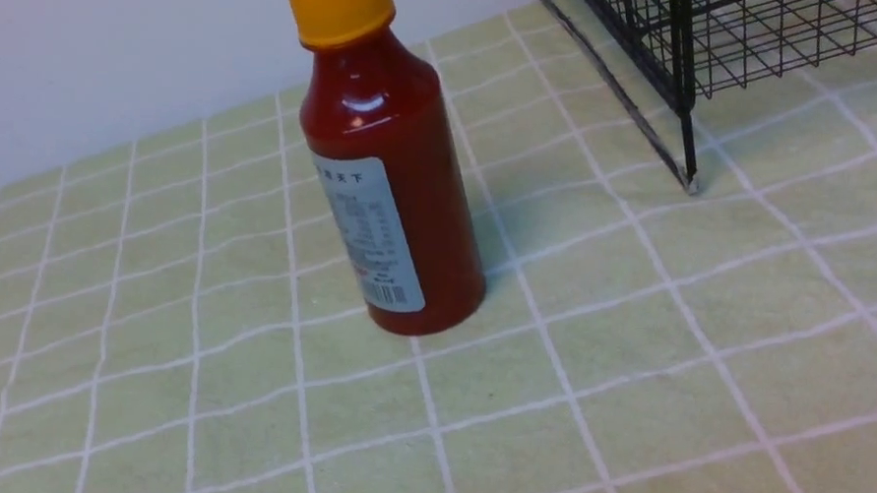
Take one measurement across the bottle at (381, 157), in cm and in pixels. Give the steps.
Actual span: about 4.8 cm
Opposite edges: (318, 173), (452, 141)
Apparent span = sqrt((452 - 318)^2 + (173 - 141)^2) = 138 px
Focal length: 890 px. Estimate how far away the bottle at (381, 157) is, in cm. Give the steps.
Distance from the camera = focal length * actual span / apparent span = 890 * 4.8 / 138 = 31.0 cm
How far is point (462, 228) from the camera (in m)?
0.331
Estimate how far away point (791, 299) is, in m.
0.307
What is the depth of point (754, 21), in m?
0.439
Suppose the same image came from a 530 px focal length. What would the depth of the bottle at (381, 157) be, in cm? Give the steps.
Distance from the camera = focal length * actual span / apparent span = 530 * 4.8 / 138 = 18.4 cm
